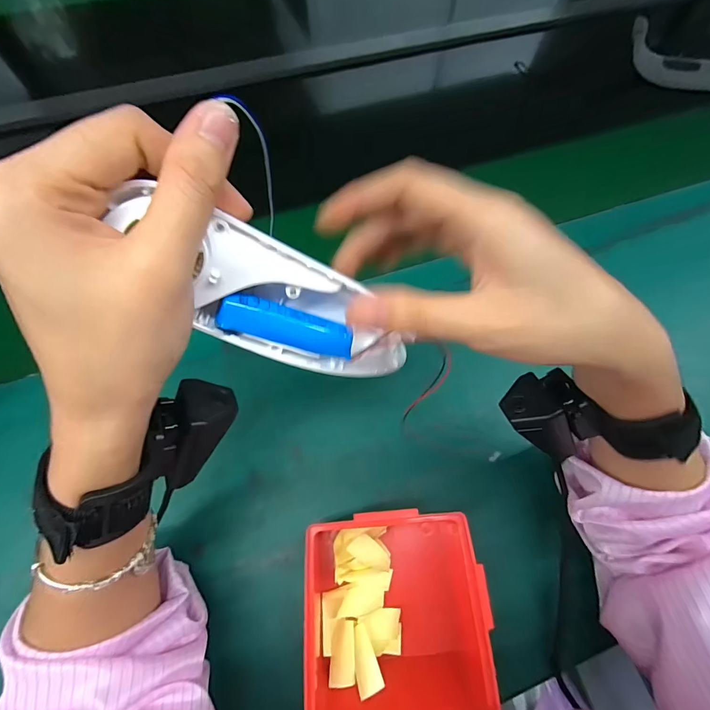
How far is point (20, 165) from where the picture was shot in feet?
0.341

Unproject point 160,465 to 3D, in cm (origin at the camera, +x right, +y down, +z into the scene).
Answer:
(-10.2, 5.7, 19.7)

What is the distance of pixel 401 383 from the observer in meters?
0.374

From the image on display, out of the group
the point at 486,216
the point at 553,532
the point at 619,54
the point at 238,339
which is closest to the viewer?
the point at 486,216

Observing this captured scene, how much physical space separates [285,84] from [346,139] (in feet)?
0.781

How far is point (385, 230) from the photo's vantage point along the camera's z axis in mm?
187

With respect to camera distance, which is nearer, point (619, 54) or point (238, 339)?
point (238, 339)

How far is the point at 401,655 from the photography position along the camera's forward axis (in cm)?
29.8

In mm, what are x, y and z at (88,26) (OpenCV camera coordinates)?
(-1031, -1274, 1356)

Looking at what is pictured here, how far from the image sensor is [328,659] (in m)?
0.294

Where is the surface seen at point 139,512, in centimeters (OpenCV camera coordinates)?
(-10.8, 7.8, 19.0)

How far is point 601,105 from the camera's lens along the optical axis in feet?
2.214

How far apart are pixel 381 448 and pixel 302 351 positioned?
8.37 inches

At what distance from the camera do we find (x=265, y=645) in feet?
1.024

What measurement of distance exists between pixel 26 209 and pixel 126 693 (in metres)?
0.245

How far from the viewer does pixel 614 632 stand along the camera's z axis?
0.291m

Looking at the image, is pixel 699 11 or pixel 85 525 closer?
pixel 85 525

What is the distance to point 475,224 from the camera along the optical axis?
0.476 ft

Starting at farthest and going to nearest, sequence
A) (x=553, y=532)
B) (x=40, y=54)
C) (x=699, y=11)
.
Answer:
(x=40, y=54), (x=699, y=11), (x=553, y=532)

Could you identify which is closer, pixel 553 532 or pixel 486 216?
pixel 486 216

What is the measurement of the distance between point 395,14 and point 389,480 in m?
1.671

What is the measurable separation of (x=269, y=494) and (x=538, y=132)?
0.944m

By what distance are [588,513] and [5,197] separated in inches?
14.08
